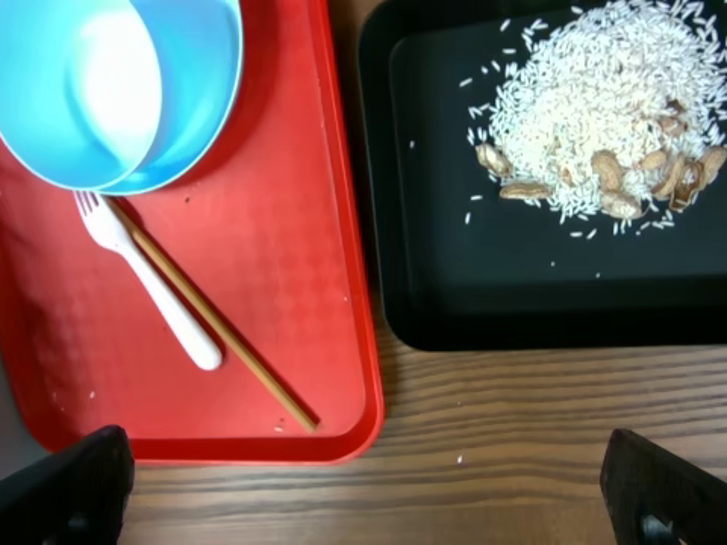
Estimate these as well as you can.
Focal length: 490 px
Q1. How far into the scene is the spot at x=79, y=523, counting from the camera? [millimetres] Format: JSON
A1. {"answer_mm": 81}

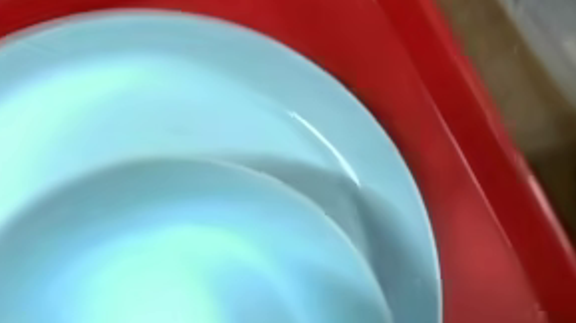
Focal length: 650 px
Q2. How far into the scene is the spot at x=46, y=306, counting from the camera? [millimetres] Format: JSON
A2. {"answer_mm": 208}

